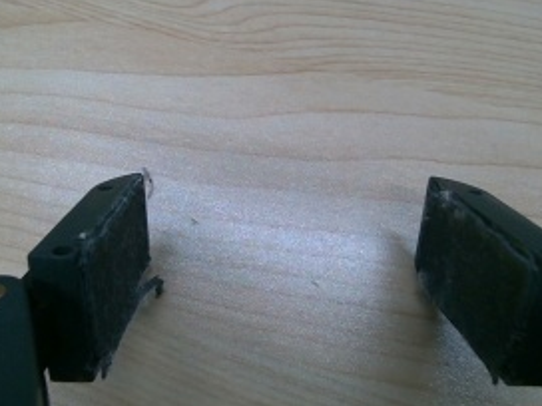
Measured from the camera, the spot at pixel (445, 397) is 9.3 cm away.
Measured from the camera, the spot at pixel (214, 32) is 13.7 cm away.
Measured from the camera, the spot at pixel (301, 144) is 11.9 cm away.
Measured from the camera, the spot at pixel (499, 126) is 12.6 cm away.
